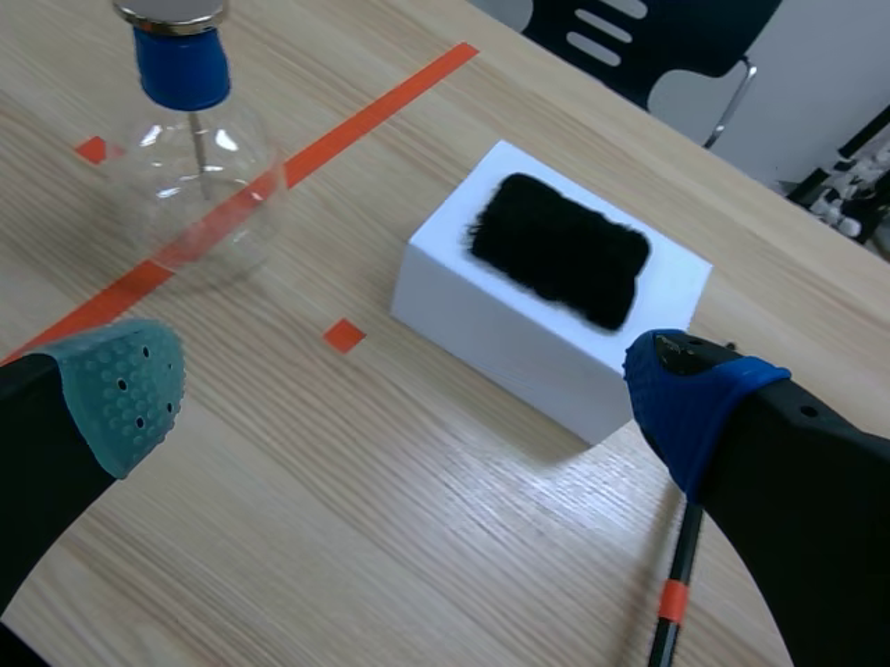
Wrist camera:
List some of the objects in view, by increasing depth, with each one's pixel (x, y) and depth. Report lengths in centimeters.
1. black stick: [672, 605]; 27.5 cm
2. clear glass jar: [202, 192]; 27.9 cm
3. white box: [544, 355]; 29.7 cm
4. black fuzzy eraser: [570, 254]; 30.0 cm
5. black chair: [708, 38]; 85.1 cm

